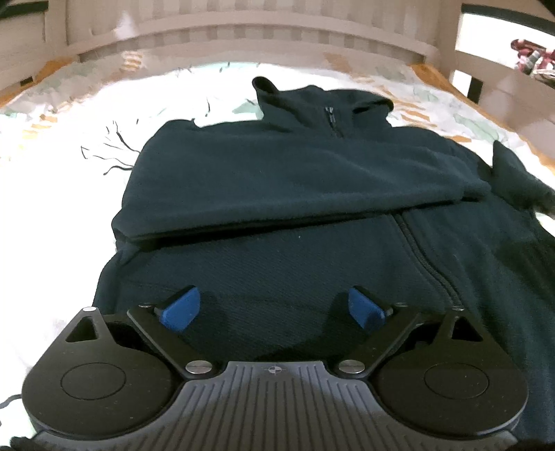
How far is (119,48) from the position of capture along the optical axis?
0.75 metres

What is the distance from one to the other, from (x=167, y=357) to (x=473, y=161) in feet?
1.23

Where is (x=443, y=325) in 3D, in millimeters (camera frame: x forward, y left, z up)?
(72, -59, -32)

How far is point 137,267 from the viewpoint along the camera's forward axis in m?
0.14

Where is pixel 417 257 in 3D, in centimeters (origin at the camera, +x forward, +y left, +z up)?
(15.7, -9.7, -1.7)

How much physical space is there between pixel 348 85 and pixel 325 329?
21.80 inches

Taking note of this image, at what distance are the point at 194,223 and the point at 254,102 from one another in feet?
1.14

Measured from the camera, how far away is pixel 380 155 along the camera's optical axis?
233 millimetres

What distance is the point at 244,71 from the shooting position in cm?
57.6

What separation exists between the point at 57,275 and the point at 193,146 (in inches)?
6.39

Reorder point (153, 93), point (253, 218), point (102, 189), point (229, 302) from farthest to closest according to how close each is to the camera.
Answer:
point (153, 93) > point (102, 189) > point (253, 218) > point (229, 302)

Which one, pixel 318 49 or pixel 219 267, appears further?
pixel 318 49

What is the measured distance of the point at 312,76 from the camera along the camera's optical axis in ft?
1.72

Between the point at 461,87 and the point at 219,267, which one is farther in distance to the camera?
the point at 461,87

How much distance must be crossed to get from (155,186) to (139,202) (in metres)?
0.02

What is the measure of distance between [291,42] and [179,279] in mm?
1047

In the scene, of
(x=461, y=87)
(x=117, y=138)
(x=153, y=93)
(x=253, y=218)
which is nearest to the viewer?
(x=253, y=218)

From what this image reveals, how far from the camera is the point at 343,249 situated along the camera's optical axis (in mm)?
159

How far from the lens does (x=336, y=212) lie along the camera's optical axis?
0.554 feet

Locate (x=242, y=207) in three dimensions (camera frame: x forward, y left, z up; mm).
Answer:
(152, 19, 15)

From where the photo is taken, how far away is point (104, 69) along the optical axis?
2.212 ft

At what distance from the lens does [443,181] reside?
0.20 m

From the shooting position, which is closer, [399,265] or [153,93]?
[399,265]
